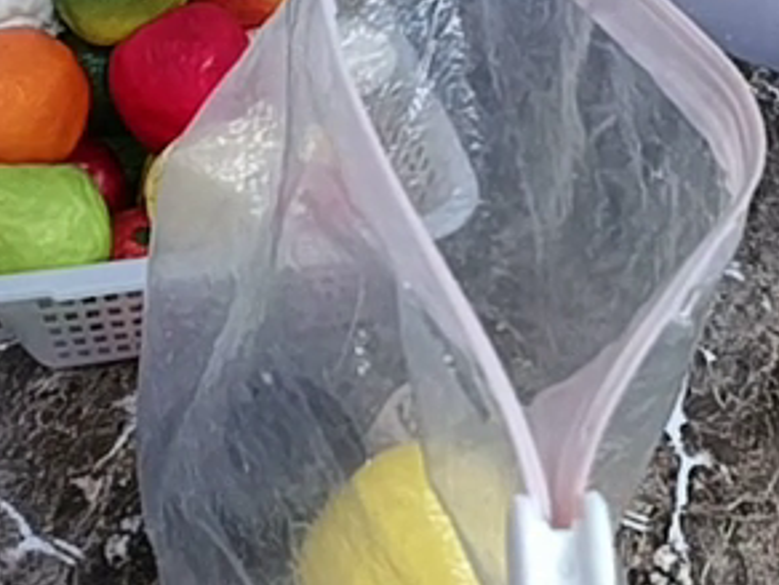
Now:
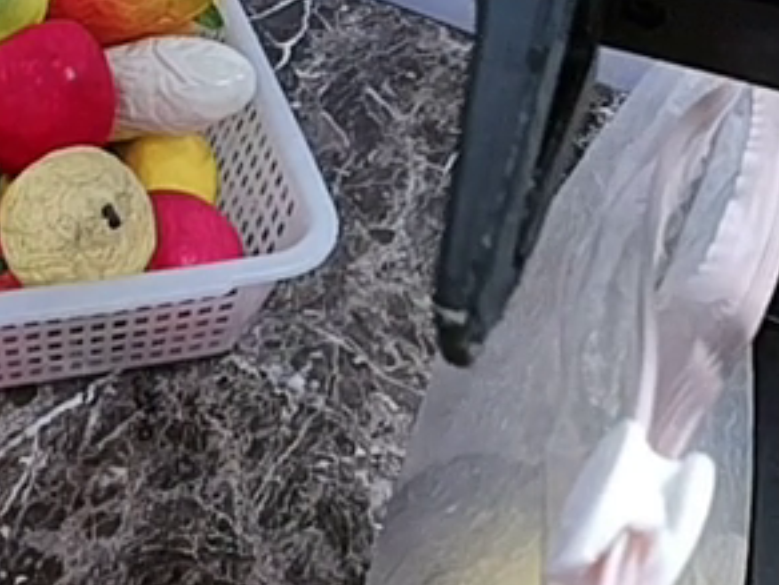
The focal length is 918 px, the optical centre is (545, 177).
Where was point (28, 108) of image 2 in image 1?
[173, 85]
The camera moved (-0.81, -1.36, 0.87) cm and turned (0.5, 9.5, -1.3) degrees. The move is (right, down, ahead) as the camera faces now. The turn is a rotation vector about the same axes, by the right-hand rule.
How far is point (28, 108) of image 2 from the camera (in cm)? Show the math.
Match in image 1: (173, 85)
Lens distortion: too large to triangulate
Estimated depth ~ 36.2 cm
